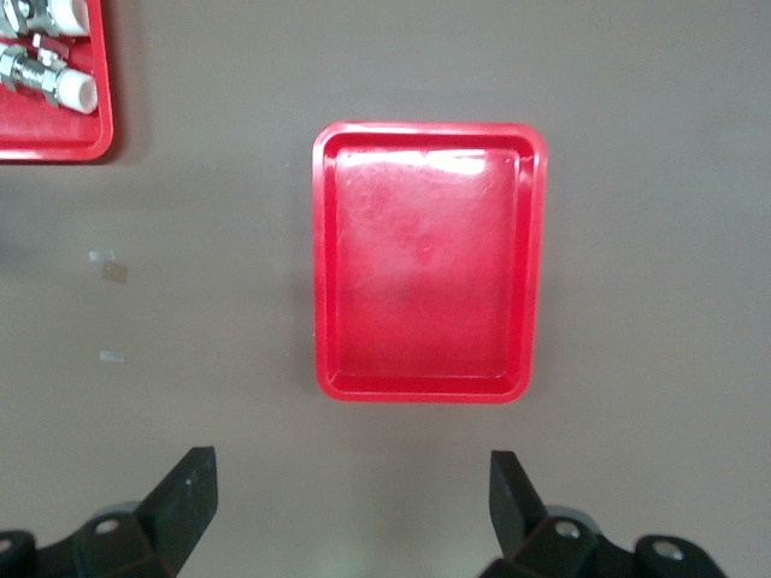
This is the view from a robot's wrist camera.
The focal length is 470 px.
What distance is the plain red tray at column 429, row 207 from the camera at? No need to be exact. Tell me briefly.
Estimated at 56cm.
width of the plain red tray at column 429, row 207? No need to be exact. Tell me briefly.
About 26cm.
